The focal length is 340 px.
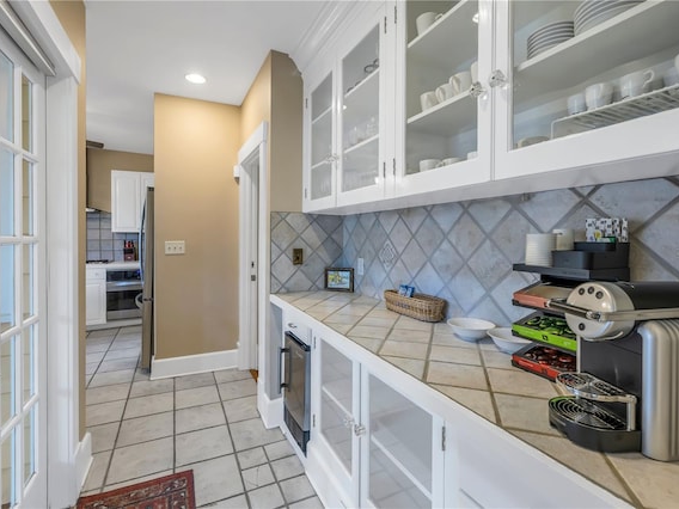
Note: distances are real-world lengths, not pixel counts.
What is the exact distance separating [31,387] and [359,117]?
1947 millimetres

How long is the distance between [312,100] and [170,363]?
2574mm

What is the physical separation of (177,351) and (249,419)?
1.17 m

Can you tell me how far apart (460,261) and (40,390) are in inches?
77.0

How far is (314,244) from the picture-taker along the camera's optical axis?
2.40 metres

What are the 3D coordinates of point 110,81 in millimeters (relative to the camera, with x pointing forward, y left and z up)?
(2777, 1886, 1423)

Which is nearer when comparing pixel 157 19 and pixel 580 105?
pixel 580 105

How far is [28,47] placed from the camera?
126 cm

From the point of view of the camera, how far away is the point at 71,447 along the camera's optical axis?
160 cm

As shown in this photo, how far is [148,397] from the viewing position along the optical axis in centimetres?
270

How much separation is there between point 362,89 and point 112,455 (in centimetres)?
248

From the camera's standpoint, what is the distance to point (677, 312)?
59 cm

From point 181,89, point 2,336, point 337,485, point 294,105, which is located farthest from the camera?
point 181,89

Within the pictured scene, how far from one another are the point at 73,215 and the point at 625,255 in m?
2.17

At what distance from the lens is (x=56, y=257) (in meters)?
1.56

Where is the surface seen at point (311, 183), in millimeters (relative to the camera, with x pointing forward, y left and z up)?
(2235, 186, 470)

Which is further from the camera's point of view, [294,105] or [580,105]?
[294,105]

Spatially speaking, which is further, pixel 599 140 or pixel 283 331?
pixel 283 331

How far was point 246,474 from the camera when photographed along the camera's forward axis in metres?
1.82

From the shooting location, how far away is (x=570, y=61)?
881 millimetres

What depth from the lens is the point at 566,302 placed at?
69 centimetres

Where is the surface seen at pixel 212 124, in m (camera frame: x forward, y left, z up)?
(3.19, 1.20, 1.22)

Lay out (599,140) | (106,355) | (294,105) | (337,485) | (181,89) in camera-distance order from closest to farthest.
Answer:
(599,140)
(337,485)
(294,105)
(181,89)
(106,355)
